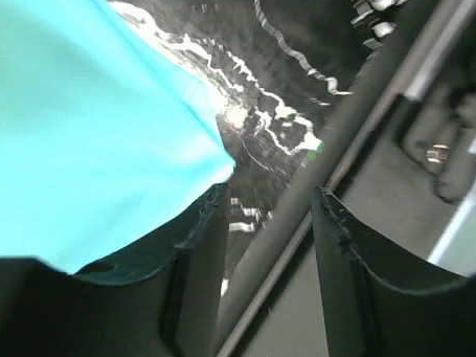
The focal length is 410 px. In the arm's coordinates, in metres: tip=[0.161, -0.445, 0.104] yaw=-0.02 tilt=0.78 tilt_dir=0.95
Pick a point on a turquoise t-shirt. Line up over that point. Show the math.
Turquoise t-shirt: pixel (80, 140)
Spot straight below the gripper: (205, 150)
Gap right in the image ≈ -0.057 m
Gap up in the image ≈ 0.011 m
Image right, in the arm's axes = (cos(yaw), sin(yaw)) = (cos(-0.02), sin(-0.02)) = (1.000, -0.020)
Image up, in the arm's axes = (-sin(yaw), cos(yaw)) = (0.020, 1.000)
Move = gap right × image right + gap up × image up = -0.057 × (1.000, -0.020) + 0.011 × (0.020, 1.000) = (-0.057, 0.012) m
New position = tip + move = (0.161, -0.445) + (-0.057, 0.012) = (0.104, -0.433) m
Length of the move = √((-0.057)² + 0.012²) = 0.058 m
Lined up to begin with (within 0.02 m)? 0.058 ≥ 0.02, so no
